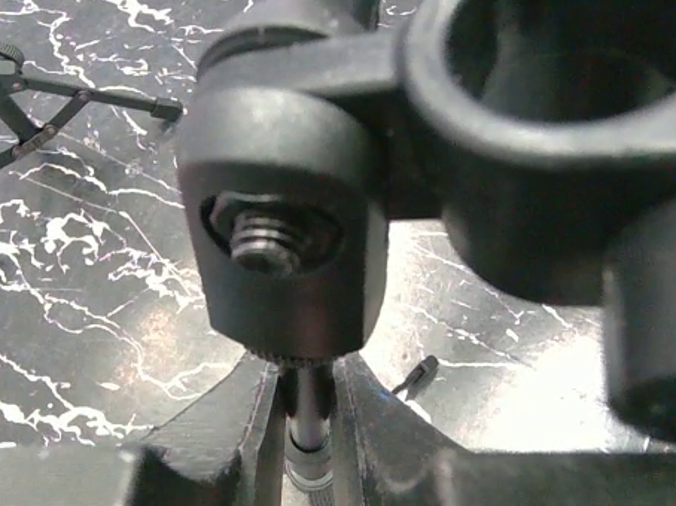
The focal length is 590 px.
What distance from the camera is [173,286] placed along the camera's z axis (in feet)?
1.21

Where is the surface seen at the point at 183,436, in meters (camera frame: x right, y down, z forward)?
(-0.021, 0.025, 0.079)

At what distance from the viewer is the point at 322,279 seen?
0.221 feet

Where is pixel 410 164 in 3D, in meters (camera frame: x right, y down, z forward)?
(0.008, -0.009, 0.062)

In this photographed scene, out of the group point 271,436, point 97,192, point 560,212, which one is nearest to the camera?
point 560,212

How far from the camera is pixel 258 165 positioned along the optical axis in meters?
0.06

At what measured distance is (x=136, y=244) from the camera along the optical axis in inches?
15.03

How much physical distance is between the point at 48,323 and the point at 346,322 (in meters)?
0.34

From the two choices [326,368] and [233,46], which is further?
[326,368]

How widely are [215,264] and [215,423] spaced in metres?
0.03

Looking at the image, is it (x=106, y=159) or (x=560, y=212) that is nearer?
(x=560, y=212)

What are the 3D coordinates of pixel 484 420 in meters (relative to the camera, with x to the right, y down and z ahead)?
(0.084, 0.096, 0.334)

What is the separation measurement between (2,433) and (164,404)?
0.10 metres

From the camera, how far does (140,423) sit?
1.104 feet

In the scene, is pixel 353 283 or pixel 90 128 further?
pixel 90 128

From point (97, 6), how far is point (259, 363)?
449 mm

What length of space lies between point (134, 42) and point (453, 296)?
12.15 inches

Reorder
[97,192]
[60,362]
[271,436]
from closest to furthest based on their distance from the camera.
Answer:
1. [271,436]
2. [60,362]
3. [97,192]

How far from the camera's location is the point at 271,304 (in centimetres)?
7.1

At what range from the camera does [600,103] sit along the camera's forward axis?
62 mm

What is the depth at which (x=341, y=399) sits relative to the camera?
0.320 feet

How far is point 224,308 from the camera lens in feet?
0.25

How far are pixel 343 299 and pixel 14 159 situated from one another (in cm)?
38.8
